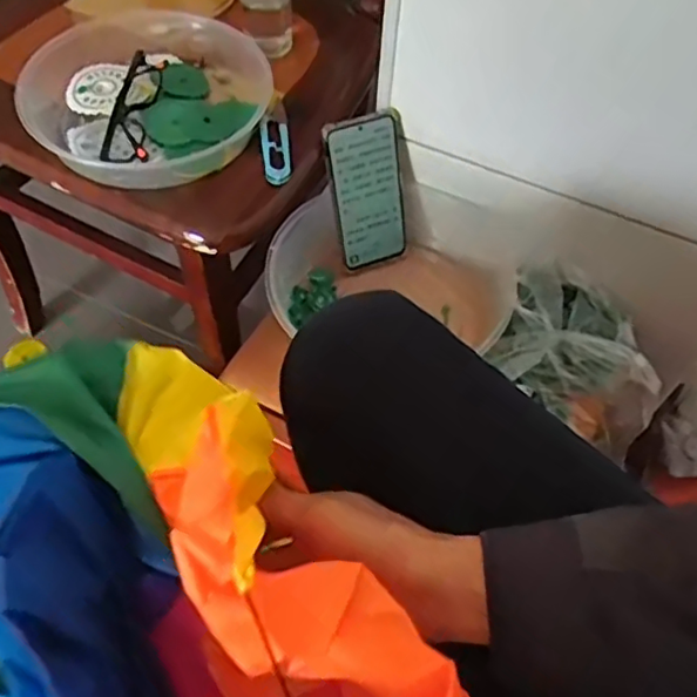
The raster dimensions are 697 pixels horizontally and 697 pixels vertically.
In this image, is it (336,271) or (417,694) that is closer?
(417,694)

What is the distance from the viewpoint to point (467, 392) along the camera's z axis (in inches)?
18.81

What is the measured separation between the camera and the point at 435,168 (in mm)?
711

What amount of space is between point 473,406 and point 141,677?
0.263m

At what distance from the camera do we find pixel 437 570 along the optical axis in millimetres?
378

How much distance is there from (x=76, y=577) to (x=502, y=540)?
0.230 metres

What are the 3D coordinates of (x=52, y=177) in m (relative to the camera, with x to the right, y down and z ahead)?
(-0.272, -0.157, 0.633)

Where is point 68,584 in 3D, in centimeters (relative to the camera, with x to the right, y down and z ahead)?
(-14.7, 12.4, 36.2)

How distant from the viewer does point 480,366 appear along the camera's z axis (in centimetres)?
47.8

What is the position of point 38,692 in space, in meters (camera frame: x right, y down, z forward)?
(-0.146, 0.162, 0.324)

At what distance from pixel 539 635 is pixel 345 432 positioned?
0.615 feet

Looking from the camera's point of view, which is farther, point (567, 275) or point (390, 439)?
point (567, 275)

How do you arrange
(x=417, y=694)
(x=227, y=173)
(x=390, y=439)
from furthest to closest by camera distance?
(x=227, y=173)
(x=390, y=439)
(x=417, y=694)

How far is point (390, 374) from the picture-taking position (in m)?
0.489

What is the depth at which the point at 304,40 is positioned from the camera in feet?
2.466

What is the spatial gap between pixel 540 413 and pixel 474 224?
336mm

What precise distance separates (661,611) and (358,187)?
0.484 meters

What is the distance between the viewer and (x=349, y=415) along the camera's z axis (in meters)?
0.496

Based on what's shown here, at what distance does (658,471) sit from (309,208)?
0.626 m

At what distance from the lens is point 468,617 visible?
0.375 m

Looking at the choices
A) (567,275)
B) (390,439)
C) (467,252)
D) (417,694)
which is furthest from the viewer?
(467,252)

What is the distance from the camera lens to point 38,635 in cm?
33.4

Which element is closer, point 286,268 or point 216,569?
point 216,569
